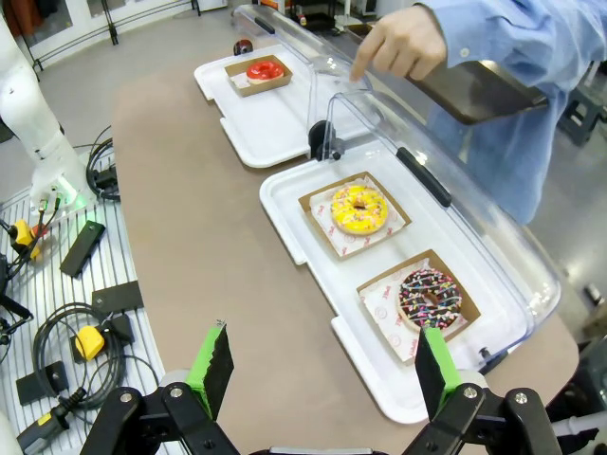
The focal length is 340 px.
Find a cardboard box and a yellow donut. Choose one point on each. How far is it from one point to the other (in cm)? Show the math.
Cardboard box: pixel (232, 70), depth ≈ 81.9 cm
Yellow donut: pixel (358, 208), depth ≈ 55.2 cm
Offset across the image ≈ 47.7 cm
Depth offset = 81.9 − 55.2 = 26.7 cm
Total distance = √(offset across the image² + depth offset²) = √(47.7² + 26.7²) = 54.7 cm
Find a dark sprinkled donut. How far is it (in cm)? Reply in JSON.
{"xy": [429, 298], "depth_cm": 45.0}
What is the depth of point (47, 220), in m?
0.722
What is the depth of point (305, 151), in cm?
63.4
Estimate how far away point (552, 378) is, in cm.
41.0
